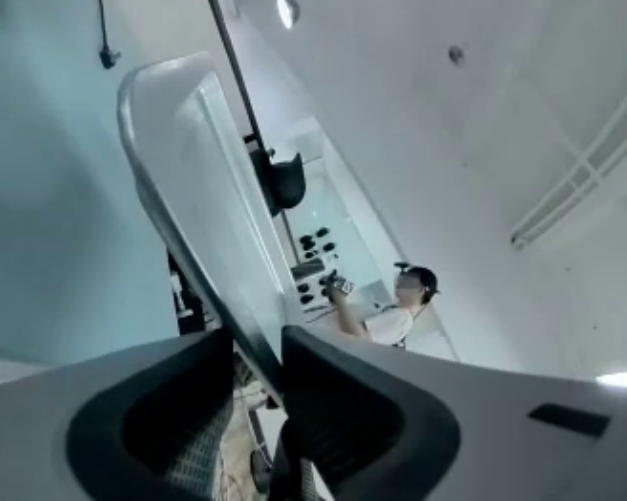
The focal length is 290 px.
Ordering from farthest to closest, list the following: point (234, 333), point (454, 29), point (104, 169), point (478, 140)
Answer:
point (478, 140) > point (454, 29) > point (104, 169) > point (234, 333)

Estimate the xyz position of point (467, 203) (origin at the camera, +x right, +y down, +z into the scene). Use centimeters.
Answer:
(185.3, -49.5, 334.6)

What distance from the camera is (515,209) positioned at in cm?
314.0

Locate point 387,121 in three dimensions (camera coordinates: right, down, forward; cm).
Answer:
(104.8, -169.4, 365.8)

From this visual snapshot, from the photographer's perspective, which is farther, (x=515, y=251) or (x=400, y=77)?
(x=400, y=77)

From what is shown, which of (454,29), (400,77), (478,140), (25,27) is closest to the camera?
(25,27)

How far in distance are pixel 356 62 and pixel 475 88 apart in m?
2.01

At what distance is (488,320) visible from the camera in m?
3.02

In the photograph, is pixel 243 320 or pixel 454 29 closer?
pixel 243 320

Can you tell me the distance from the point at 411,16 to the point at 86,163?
410.6 cm

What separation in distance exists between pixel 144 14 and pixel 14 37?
572mm

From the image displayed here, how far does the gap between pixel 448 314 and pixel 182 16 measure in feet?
10.91

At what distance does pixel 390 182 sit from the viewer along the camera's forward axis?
344.9 cm

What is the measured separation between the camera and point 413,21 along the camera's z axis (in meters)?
2.90

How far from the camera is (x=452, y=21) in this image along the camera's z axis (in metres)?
2.49

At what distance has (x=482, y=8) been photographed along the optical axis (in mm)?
2102

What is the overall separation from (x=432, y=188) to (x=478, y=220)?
659 mm

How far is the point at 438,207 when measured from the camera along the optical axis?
3.35 m

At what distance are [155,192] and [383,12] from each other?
15.071 feet

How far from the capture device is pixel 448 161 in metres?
3.50

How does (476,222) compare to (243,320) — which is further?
(476,222)

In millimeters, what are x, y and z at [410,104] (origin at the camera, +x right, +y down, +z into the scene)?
(1432, -1983, 3717)

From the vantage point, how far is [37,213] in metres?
0.18
